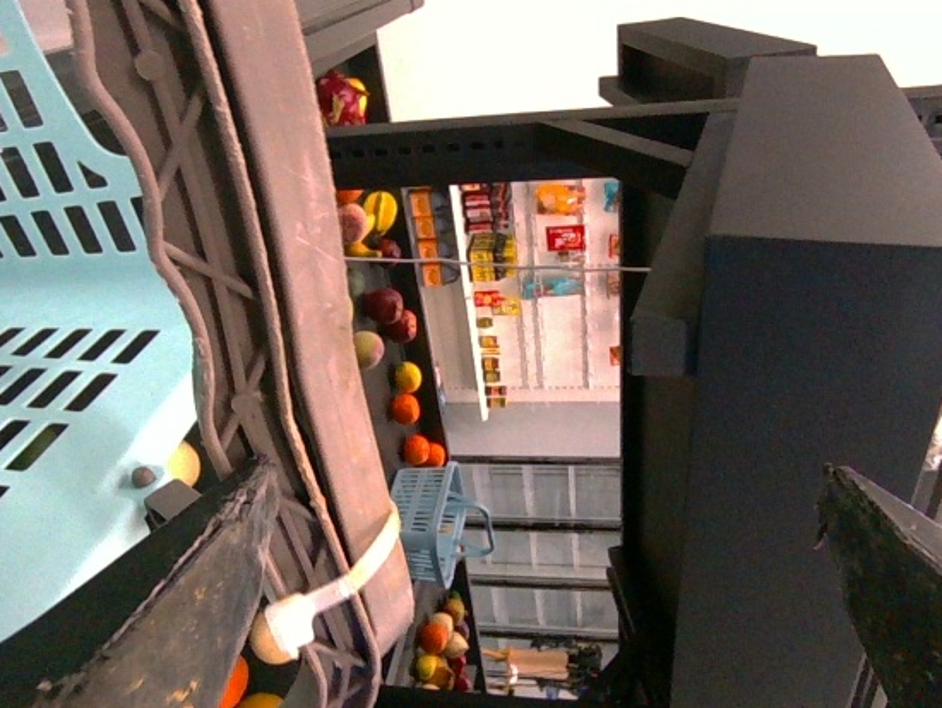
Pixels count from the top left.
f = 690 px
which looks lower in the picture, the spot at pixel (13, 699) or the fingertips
The spot at pixel (13, 699).

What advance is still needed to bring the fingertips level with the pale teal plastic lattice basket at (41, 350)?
~170 mm.

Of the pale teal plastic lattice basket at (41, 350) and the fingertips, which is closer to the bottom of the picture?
The fingertips.

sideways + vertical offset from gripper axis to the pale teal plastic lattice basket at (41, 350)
197 mm to the left; 79 mm down.

